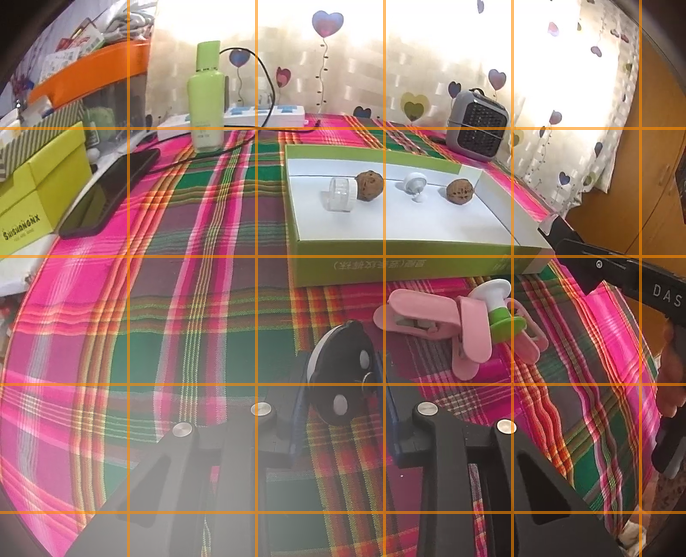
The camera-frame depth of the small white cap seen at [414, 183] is 9.5 in.
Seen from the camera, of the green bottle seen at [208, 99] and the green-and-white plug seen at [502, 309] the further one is the green bottle.
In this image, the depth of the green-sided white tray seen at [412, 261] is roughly 6.2 in.
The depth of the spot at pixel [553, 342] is 6.4 in.
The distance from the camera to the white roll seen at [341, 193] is 7.6 in.
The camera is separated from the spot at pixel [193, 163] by 9.8 in.
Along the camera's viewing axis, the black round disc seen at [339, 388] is 4.0 in out.
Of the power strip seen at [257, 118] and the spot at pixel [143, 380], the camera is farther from the power strip seen at [257, 118].
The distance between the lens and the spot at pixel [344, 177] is 9.9 in.
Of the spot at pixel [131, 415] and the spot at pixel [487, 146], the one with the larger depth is the spot at pixel [487, 146].
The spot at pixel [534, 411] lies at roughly 4.8 in from the camera.
